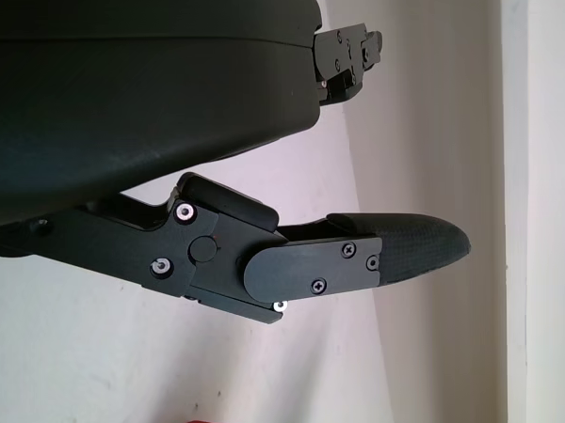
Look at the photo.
| the surface at column 40, row 415 compared to the surface at column 220, row 239, nearer | the surface at column 220, row 239 |
| the surface at column 56, row 417 z-depth | 14.1 cm |
| the surface at column 31, row 326 distance from viewpoint | 13.5 cm |
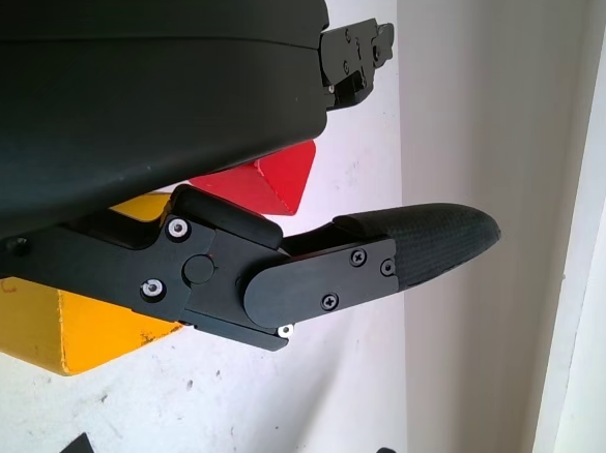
| the surface at column 5, row 323 compared to the surface at column 143, row 446, nearer | the surface at column 5, row 323 |
| the surface at column 13, row 360 z-depth | 12.8 cm |
| the surface at column 154, row 381 distance from viewpoint | 19.1 cm |
